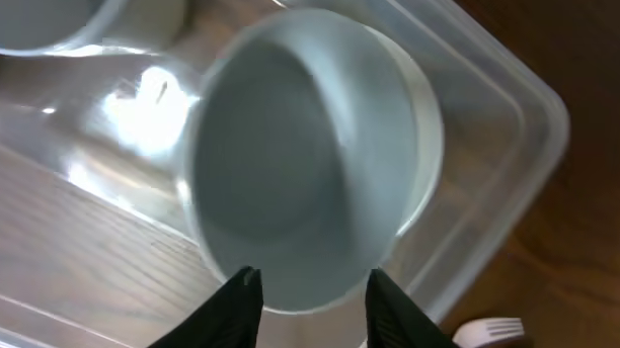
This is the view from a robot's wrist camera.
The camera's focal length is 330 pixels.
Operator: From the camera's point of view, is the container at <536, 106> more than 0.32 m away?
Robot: no
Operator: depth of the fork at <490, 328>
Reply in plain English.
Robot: The distance from the camera to the fork at <490, 328> is 0.268 m.
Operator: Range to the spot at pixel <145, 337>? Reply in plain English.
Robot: In camera coordinates, the spot at pixel <145, 337> has a depth of 0.240 m.
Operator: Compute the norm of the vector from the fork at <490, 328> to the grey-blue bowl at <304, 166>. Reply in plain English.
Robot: In the real scene, the fork at <490, 328> and the grey-blue bowl at <304, 166> are separated by 0.213 m, point to point.
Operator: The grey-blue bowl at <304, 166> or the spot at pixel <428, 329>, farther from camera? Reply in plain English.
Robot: Checking the grey-blue bowl at <304, 166> against the spot at pixel <428, 329>, the farther from the camera turns out to be the grey-blue bowl at <304, 166>.
